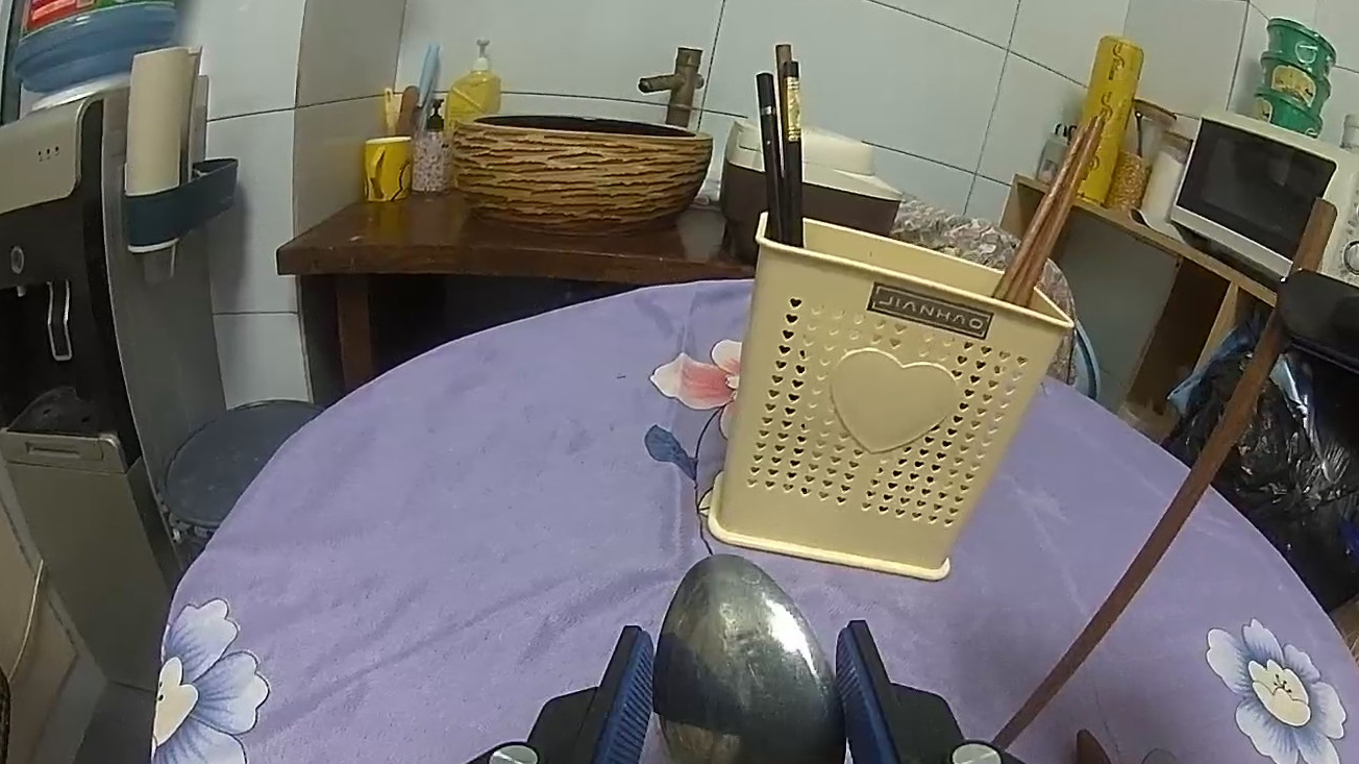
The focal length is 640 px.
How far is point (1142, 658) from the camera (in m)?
0.301
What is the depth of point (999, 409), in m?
0.270
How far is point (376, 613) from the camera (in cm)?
23.5
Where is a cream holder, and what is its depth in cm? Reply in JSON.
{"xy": [891, 404], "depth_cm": 27.2}
